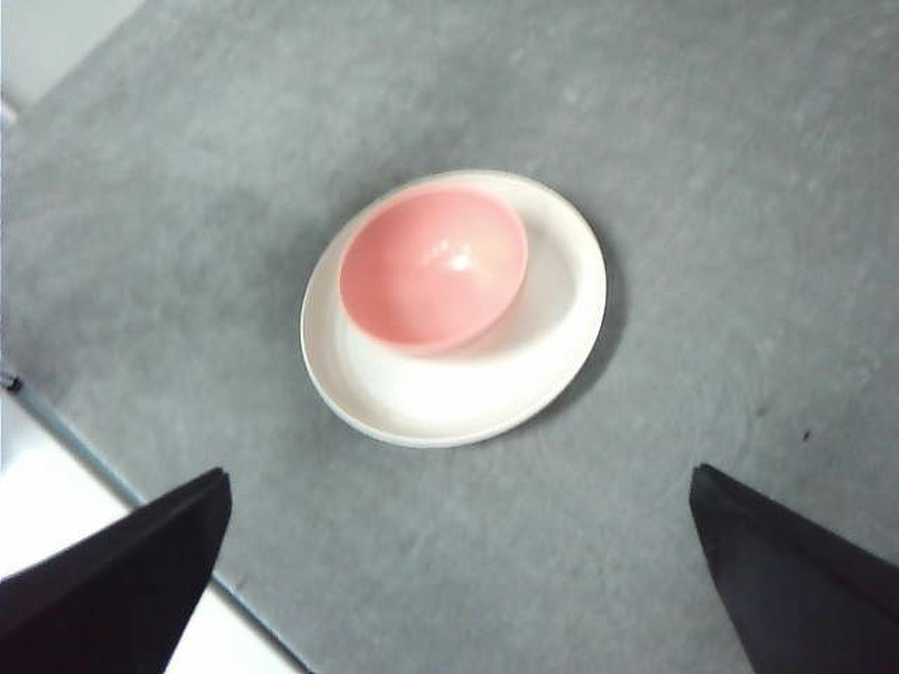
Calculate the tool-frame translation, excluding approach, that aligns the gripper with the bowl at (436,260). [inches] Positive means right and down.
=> [-0.7, 1.4]
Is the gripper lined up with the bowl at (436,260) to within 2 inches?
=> Yes.
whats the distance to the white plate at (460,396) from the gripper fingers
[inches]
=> 10.7
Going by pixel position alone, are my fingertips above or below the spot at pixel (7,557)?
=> Above.
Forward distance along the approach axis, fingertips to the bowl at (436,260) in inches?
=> 12.5
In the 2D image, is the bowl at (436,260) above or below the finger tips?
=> Above.
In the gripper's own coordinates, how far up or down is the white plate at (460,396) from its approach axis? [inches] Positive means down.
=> 4.2
